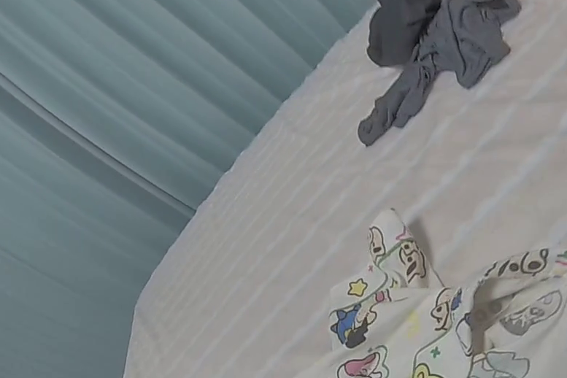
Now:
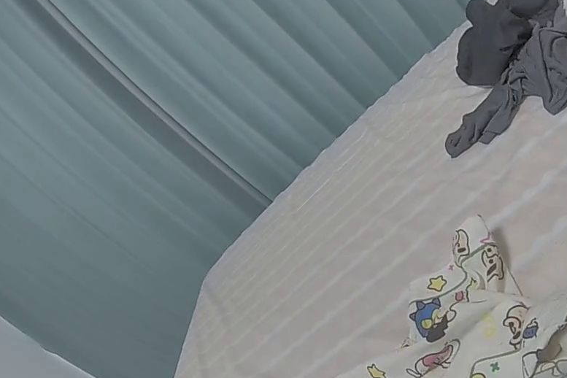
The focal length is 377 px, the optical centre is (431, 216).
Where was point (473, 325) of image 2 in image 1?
[397, 326]
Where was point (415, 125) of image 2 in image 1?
[329, 115]
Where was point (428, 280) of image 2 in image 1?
[348, 285]
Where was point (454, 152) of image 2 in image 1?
[368, 139]
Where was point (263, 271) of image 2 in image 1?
[190, 289]
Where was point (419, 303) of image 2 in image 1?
[340, 312]
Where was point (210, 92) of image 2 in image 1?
[119, 104]
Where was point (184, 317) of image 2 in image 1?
[126, 346]
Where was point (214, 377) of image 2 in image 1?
out of view
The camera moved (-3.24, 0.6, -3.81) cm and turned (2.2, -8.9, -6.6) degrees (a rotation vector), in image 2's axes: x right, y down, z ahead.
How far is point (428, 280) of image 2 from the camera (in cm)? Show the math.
In image 1: (348, 285)
Lens distortion: small
With the camera's turn undone = (348, 285) rotated by (-2.2, 8.9, 6.6) degrees = (399, 292)
Parallax in x = 399 - 428 = -29 px
Pixels from centre = 399 - 431 = -32 px
Depth = (focal length * move right - pixels from centre * move ahead) / parallax = (377 * (-3.24) - (-32) * (-3.81)) / (-29) = (-1221.48 - 121.92) / (-29) = -1343.4 / (-29) = 46.3 cm
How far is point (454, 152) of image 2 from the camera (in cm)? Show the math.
In image 1: (368, 139)
Lens distortion: small
With the camera's turn undone = (368, 139) rotated by (-2.2, 8.9, 6.6) degrees = (435, 152)
Parallax in x = 435 - 454 = -19 px
Pixels from centre = 435 - 431 = 4 px
Depth = (focal length * move right - pixels from centre * move ahead) / parallax = (377 * (-3.24) - 4 * (-3.81)) / (-19) = (-1221.48 - (-15.24)) / (-19) = -1206.24 / (-19) = 63.5 cm
